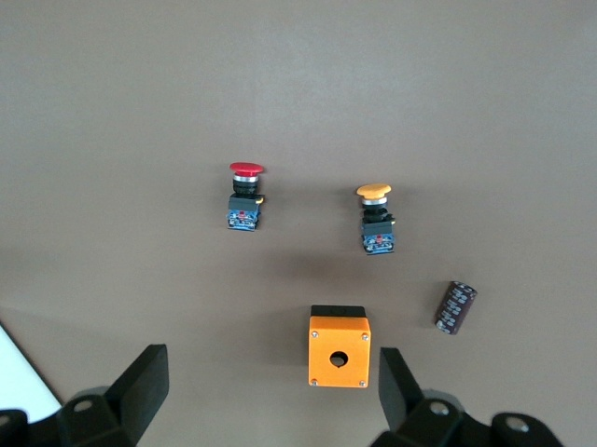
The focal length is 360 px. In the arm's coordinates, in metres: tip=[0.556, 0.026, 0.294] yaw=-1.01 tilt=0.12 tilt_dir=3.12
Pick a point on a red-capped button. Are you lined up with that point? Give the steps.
Red-capped button: pixel (243, 169)
Where the gripper would land: (305, 222)
Error right in the image: about -0.068 m
Error up in the image: about 0.067 m
Image right, in the arm's axes = (cos(yaw), sin(yaw)) = (cos(-1.01), sin(-1.01)) = (0.532, -0.847)
Image up, in the arm's axes = (-sin(yaw), cos(yaw)) = (0.847, 0.532)
Move = error right * image right + error up * image up = -0.068 * (0.532, -0.847) + 0.067 * (0.847, 0.532) = (0.021, 0.093) m
New position = tip + move = (0.556, 0.026) + (0.021, 0.093) = (0.577, 0.119) m
Length of the move = sqrt(0.021^2 + 0.093^2) = 0.095 m
Lined up (within 0.02 m)? 0.095 >= 0.02, so no
